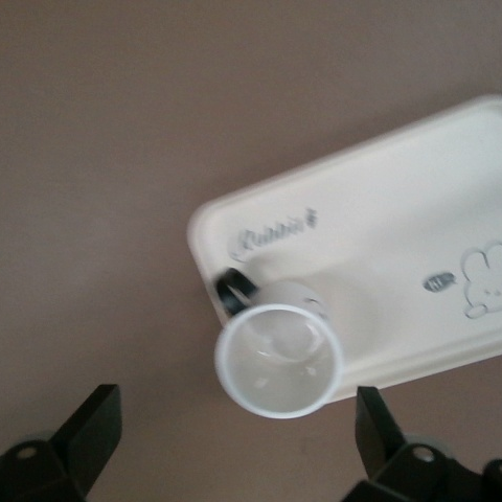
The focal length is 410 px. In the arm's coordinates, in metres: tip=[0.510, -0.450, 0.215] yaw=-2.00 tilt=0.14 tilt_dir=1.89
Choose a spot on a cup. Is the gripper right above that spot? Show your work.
Cup: at (278, 359)
Going straight down, the gripper lands at: (269, 303)
Gap right in the picture ≈ 0.001 m
Gap up in the picture ≈ -0.077 m
Picture right, in the arm's axes = (cos(yaw), sin(yaw)) = (cos(-2.00), sin(-2.00)) = (-0.416, -0.909)
Picture up, in the arm's axes = (-sin(yaw), cos(yaw)) = (0.909, -0.416)
Move = gap right × picture right + gap up × picture up = 0.001 × (-0.416, -0.909) + (-0.077) × (0.909, -0.416) = (-0.070, 0.031) m
Goal = tip + move = (0.510, -0.450) + (-0.070, 0.031) = (0.440, -0.419) m
Length of the move = √((-0.070)² + 0.031²) = 0.077 m
Lined up (within 0.02 m)? 0.077 ≥ 0.02, so no
